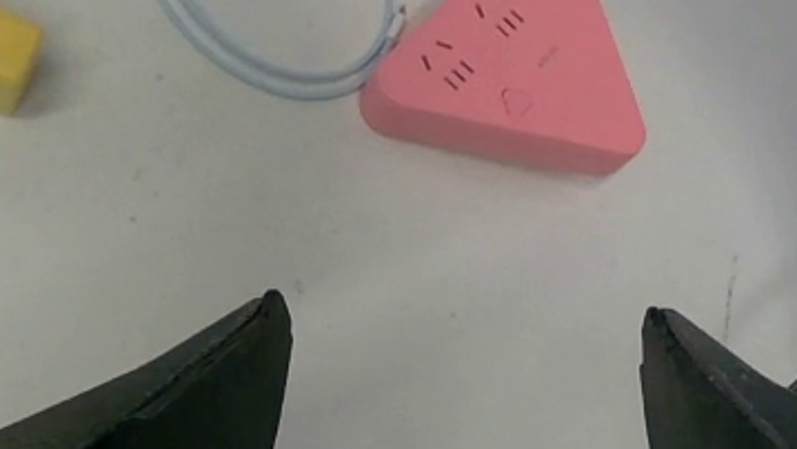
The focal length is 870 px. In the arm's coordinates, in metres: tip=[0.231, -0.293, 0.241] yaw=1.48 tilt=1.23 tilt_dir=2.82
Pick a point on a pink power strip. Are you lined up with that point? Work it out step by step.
Pink power strip: pixel (513, 74)
Spot straight below the gripper: (168, 397)
Gap right in the picture ≈ 0.129 m
Gap up in the picture ≈ 0.151 m
Picture right, in the arm's axes = (cos(yaw), sin(yaw)) = (cos(1.48), sin(1.48)) = (0.091, 0.996)
Picture up, in the arm's axes = (-sin(yaw), cos(yaw)) = (-0.996, 0.091)
Move = gap right × picture right + gap up × picture up = 0.129 × (0.091, 0.996) + 0.151 × (-0.996, 0.091) = (-0.139, 0.142) m
Goal = tip + move = (0.231, -0.293) + (-0.139, 0.142) = (0.092, -0.151) m
Length of the move = √((-0.139)² + 0.142²) = 0.199 m
Lined up (within 0.02 m)? 0.199 ≥ 0.02, so no
